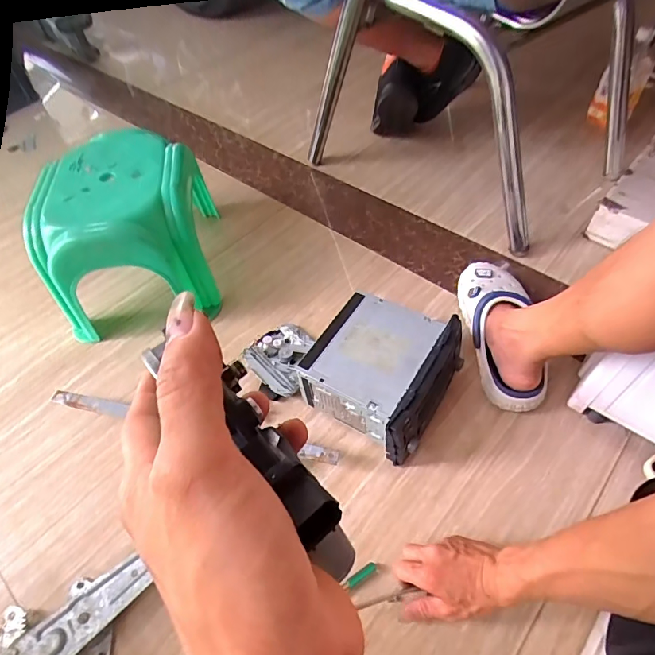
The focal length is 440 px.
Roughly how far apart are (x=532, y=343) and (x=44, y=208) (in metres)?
0.754

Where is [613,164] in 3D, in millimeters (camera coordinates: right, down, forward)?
(703, -402, 1093)

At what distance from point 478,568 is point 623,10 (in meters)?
1.451

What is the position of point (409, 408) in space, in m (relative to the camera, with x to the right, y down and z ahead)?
(0.106, 0.104, 0.573)

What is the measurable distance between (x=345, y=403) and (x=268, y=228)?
1.585 feet

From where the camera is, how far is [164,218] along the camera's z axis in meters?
0.692

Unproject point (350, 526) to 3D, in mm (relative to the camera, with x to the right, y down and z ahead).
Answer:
(32, 277, 619)

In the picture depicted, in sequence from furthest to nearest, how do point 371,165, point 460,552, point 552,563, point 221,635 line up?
point 371,165
point 460,552
point 552,563
point 221,635

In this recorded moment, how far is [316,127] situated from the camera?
92.9 cm

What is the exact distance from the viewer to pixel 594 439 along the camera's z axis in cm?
66.7

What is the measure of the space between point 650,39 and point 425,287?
1.166m

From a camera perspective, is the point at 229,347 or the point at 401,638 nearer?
the point at 401,638

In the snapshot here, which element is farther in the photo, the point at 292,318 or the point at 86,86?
the point at 86,86

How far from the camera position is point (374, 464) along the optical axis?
660 mm

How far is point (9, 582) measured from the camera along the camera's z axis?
58.9 cm

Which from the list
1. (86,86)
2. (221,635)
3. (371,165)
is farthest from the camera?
(86,86)

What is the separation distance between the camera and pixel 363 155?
103.8 centimetres

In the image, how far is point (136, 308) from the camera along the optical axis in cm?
87.5

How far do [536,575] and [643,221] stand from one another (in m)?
0.676

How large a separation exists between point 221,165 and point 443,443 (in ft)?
2.643

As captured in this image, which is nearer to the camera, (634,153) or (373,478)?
(373,478)

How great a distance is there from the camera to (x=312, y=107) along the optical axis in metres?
1.375

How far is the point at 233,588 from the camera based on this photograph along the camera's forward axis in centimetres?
12.8
